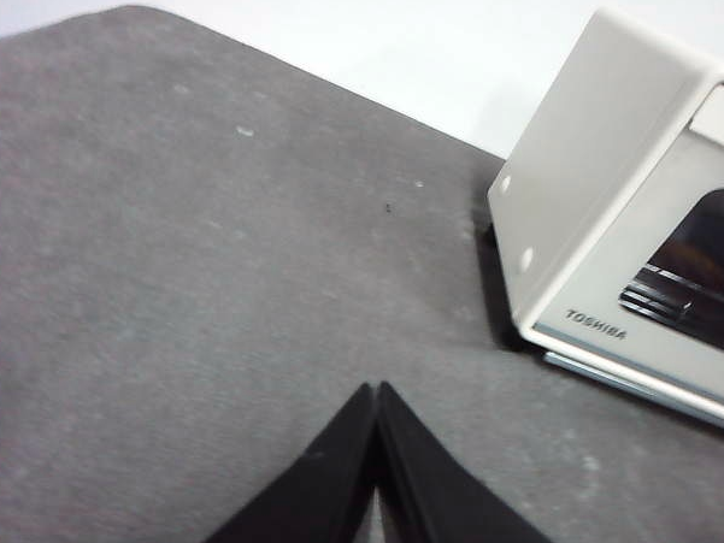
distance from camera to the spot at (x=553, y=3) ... 628 millimetres.
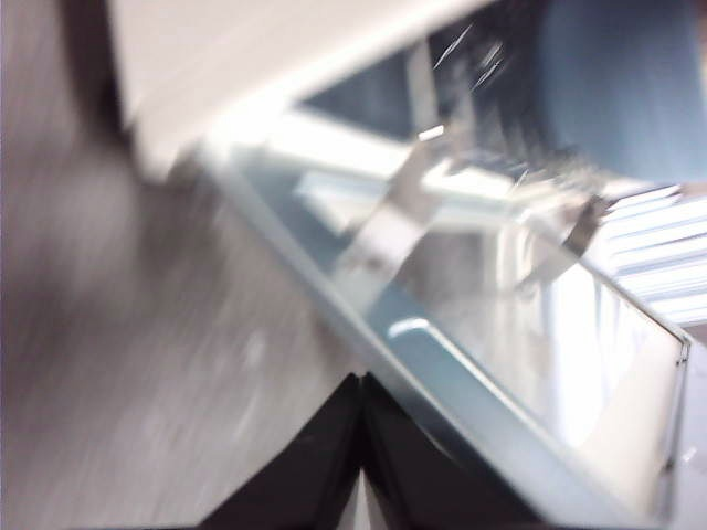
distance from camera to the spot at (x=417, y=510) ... 67 millimetres.
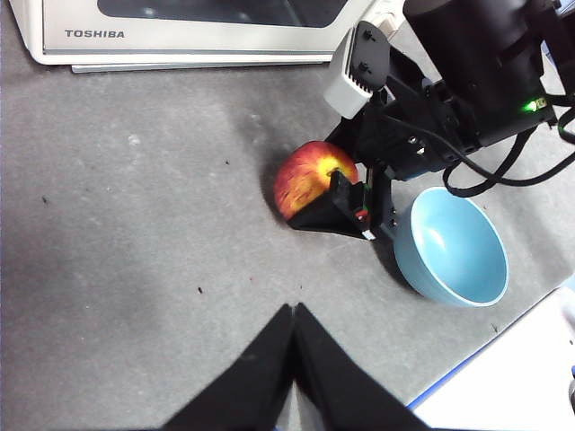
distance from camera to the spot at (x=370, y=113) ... 314 millimetres.
